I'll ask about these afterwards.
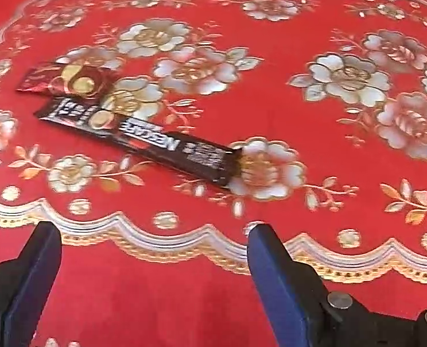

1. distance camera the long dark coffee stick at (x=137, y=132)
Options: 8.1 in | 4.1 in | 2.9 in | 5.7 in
8.1 in
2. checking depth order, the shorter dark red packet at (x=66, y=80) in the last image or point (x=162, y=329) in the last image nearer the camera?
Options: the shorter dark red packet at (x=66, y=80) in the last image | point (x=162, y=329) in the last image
point (x=162, y=329) in the last image
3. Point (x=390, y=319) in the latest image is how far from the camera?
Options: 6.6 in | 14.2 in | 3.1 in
3.1 in
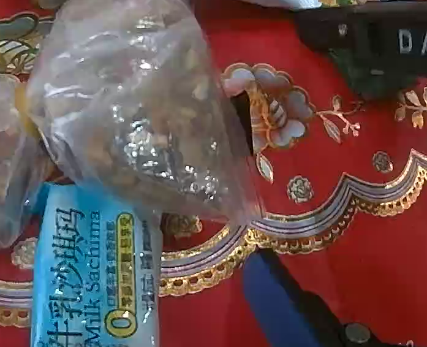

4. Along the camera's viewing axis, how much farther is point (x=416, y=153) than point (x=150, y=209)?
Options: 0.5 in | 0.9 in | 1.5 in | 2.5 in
2.5 in
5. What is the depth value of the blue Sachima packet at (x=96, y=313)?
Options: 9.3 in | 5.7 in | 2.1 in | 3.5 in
3.5 in
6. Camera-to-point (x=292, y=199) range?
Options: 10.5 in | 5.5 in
5.5 in
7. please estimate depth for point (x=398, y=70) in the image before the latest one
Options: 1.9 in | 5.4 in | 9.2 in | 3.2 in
9.2 in
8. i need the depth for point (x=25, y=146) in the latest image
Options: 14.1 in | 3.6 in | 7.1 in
3.6 in
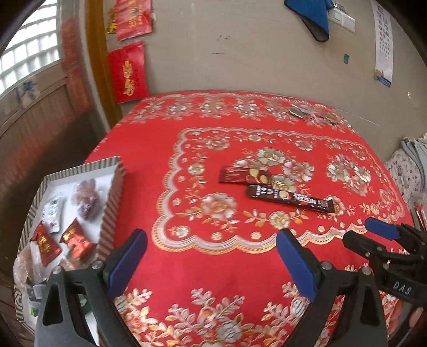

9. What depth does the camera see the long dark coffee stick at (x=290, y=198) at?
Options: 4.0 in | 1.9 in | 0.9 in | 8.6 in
8.6 in
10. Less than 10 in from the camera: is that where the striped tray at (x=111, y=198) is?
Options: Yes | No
Yes
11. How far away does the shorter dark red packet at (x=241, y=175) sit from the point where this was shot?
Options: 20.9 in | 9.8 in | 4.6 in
9.8 in
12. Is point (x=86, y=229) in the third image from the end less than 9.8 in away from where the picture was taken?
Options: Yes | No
Yes
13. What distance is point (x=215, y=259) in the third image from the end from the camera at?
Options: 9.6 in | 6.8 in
6.8 in
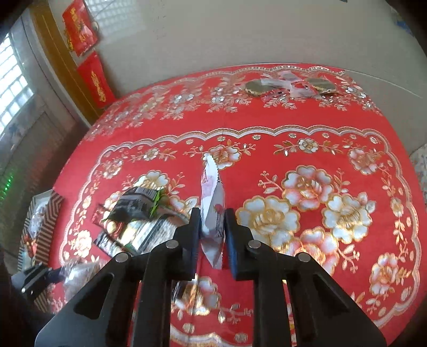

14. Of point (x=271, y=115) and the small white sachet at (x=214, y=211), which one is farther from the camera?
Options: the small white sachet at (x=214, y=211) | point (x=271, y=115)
point (x=271, y=115)
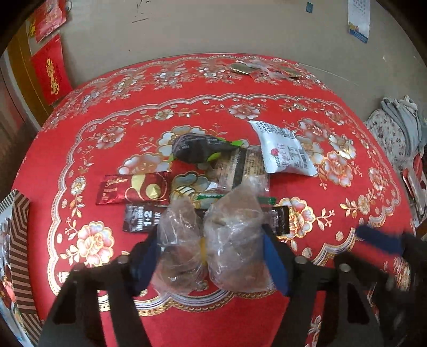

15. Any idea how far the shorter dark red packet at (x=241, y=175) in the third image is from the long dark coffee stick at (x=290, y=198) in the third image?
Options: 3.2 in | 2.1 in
3.2 in
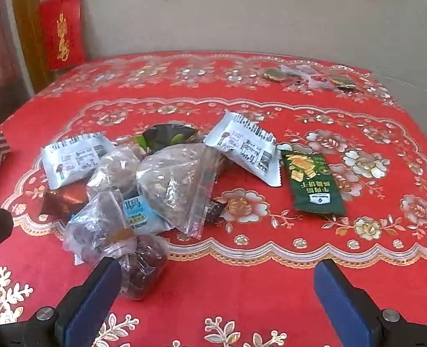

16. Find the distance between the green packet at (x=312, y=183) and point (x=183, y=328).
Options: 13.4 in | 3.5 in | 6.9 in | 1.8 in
6.9 in
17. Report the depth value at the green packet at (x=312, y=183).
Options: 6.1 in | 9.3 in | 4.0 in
9.3 in
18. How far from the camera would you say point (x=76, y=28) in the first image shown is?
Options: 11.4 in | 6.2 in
11.4 in
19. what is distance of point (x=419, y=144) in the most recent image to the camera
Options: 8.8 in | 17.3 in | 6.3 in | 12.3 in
12.3 in
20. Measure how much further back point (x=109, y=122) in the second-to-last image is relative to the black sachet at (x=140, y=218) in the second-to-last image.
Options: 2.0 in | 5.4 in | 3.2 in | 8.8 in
3.2 in
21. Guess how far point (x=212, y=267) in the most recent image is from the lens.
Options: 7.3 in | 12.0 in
7.3 in
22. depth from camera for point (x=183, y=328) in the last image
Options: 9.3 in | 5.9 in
5.9 in
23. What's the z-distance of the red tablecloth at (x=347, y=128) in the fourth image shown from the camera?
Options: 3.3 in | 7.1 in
7.1 in
